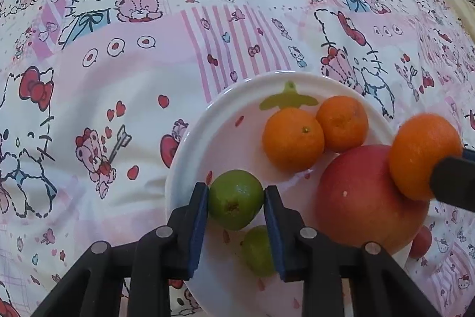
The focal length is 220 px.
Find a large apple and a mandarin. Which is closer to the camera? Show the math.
Large apple: pixel (361, 206), depth ≈ 9.9 cm
Mandarin: pixel (291, 139), depth ≈ 13.3 cm
Depths: 9.9 < 13.3
Closer to the camera: large apple
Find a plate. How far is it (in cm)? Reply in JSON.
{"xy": [224, 140], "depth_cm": 14.7}
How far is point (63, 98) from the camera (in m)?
0.126
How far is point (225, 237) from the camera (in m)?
0.130
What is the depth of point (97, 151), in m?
0.132
